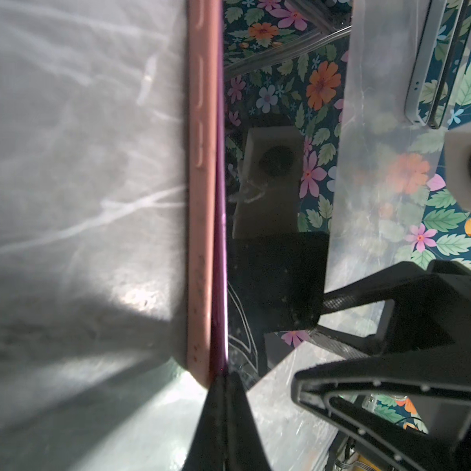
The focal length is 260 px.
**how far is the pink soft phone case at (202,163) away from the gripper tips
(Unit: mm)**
Something like 74 mm.

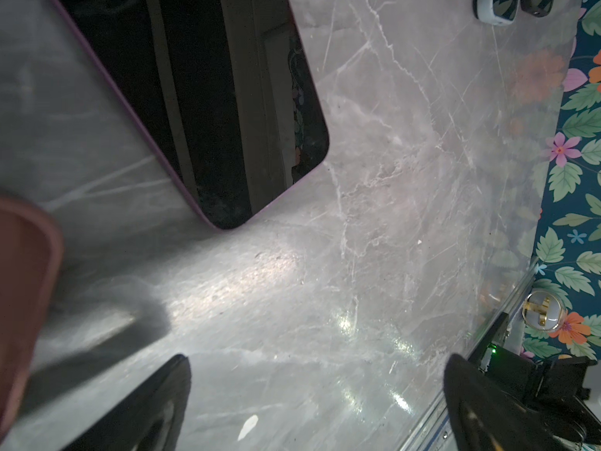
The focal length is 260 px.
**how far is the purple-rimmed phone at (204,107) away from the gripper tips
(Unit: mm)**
Something like 99 mm.

